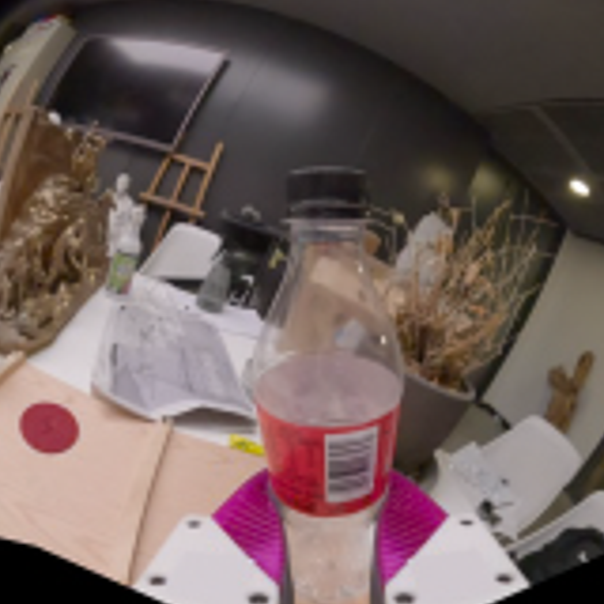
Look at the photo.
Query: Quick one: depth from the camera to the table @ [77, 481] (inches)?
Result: 10 inches
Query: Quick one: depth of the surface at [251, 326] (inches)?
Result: 36 inches
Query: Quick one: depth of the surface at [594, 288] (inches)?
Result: 101 inches
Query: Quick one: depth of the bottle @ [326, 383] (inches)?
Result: 3 inches
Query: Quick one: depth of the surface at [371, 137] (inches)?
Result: 91 inches
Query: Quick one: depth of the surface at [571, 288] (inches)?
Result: 112 inches
